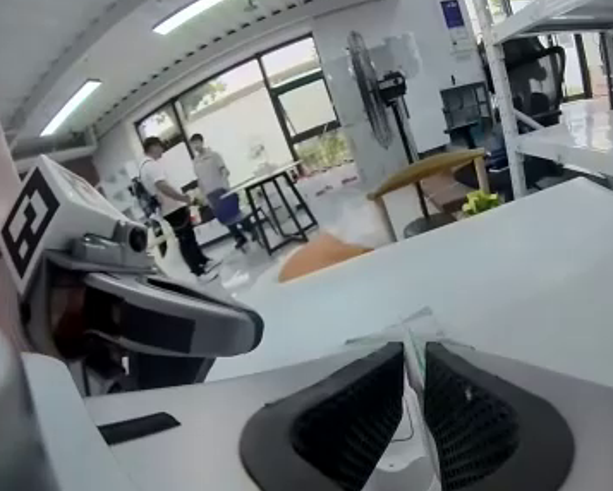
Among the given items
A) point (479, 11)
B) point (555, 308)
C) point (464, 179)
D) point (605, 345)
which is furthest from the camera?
point (464, 179)

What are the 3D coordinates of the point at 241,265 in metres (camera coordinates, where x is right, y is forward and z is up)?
(-0.715, 3.018, -0.216)

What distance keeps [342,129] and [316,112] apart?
26.34 inches

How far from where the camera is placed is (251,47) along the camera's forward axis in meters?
3.511

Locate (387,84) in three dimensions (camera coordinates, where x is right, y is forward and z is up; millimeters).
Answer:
(416, 1331, 962)

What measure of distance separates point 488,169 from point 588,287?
119.9 cm

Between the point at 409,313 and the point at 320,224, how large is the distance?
2.693 meters

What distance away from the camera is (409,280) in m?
0.285

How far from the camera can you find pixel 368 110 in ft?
4.795

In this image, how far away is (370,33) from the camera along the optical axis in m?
2.957

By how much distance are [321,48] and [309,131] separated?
1.234 metres

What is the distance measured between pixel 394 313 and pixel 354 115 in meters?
3.551

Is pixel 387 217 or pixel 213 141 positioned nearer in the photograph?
pixel 387 217

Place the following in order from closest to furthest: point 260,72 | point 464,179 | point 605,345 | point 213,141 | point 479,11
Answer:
1. point 605,345
2. point 479,11
3. point 464,179
4. point 260,72
5. point 213,141

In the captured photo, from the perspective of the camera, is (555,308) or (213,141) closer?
(555,308)

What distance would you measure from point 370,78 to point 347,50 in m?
2.443

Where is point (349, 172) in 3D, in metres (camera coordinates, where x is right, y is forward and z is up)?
(0.563, 3.569, 1.026)

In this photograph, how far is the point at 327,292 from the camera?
0.350m

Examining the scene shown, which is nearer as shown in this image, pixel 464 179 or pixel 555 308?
pixel 555 308

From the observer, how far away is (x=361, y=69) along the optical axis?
1366mm

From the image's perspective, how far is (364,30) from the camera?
2959 mm

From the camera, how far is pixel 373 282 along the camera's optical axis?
1.043 ft

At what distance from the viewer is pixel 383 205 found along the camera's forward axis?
0.666 meters
